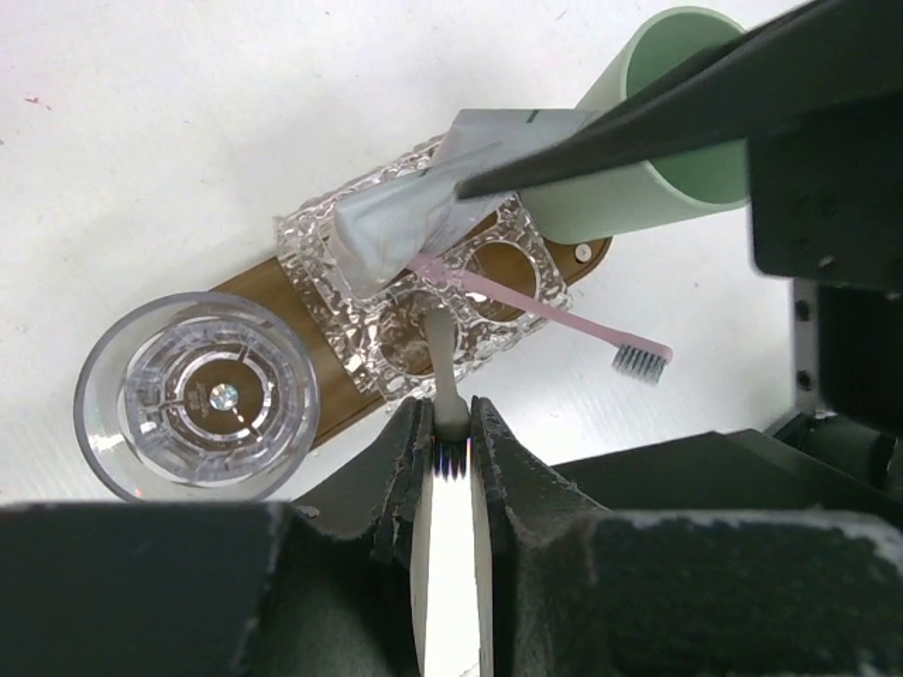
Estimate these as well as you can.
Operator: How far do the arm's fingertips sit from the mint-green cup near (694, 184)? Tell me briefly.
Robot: 8.1 inches.
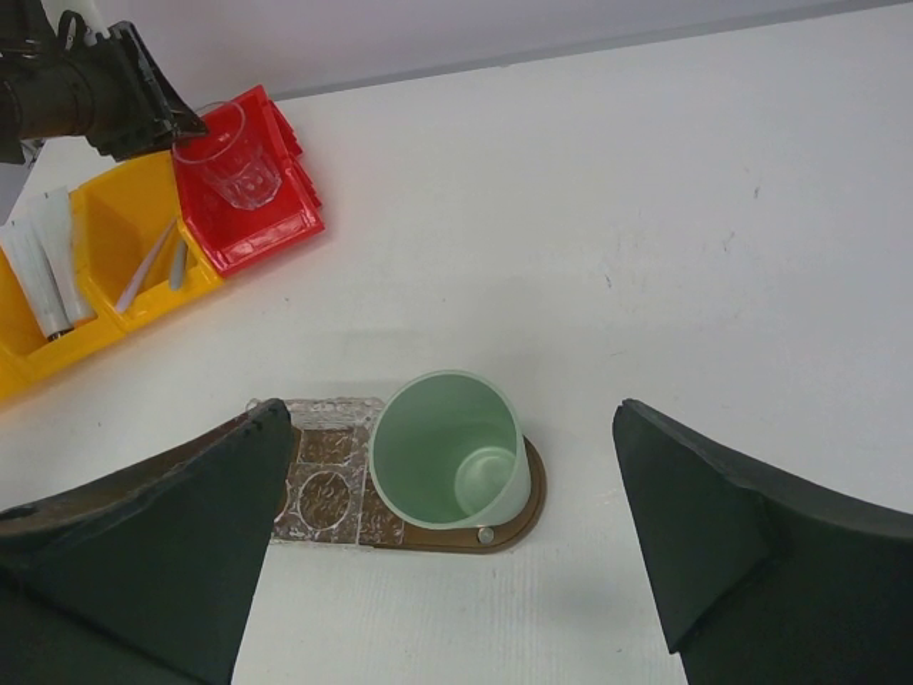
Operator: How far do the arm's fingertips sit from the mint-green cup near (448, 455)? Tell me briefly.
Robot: 10.0 inches.
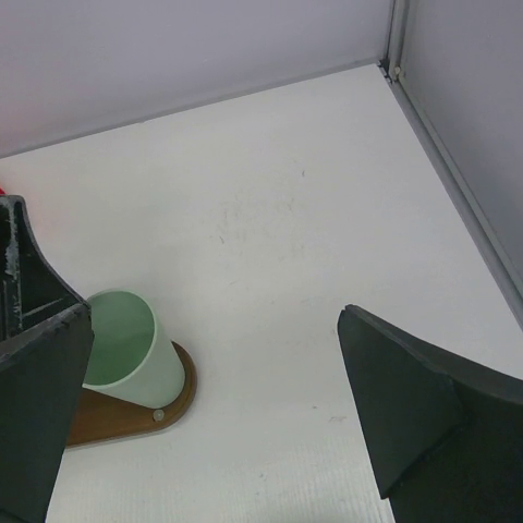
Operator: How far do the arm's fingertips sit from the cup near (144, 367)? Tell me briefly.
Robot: 7.8 inches.
